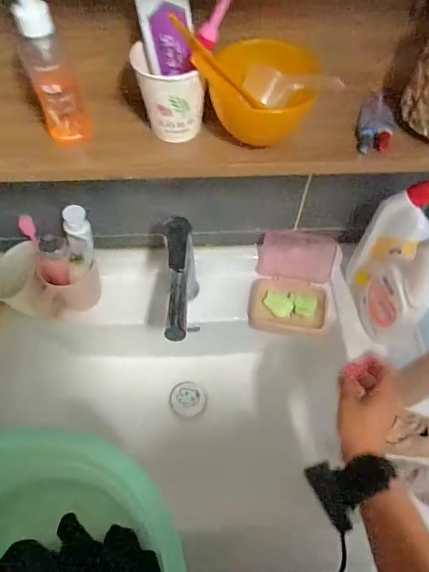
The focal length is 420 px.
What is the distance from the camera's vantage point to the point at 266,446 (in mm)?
758

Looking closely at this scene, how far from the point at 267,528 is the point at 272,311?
36.3cm

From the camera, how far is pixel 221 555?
68.9 cm

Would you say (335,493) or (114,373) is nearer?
(335,493)

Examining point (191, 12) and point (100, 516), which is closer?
point (191, 12)

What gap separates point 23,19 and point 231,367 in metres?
0.616

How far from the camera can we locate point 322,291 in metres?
0.713

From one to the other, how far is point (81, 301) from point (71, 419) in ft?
0.684

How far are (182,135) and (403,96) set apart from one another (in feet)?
0.776

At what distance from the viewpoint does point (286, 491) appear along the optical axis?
28.61 inches

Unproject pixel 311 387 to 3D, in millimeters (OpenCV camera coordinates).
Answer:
(175, 183, 759)

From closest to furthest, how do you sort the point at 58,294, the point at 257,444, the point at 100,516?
the point at 100,516
the point at 58,294
the point at 257,444

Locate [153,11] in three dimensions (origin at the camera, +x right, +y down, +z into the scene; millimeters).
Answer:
(-52, -236, 362)

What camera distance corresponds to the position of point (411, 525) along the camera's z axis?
39.2cm

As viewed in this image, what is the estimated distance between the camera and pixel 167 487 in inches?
28.52

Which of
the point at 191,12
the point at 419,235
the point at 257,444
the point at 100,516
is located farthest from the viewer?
the point at 257,444

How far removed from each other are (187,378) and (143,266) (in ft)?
0.736

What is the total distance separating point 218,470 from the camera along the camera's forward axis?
74.9 centimetres

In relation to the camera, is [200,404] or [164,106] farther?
[200,404]

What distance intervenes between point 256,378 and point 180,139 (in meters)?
0.492

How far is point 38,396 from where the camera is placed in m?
0.720

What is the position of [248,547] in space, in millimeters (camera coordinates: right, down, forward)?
(57, 432, 695)

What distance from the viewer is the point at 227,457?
0.756m
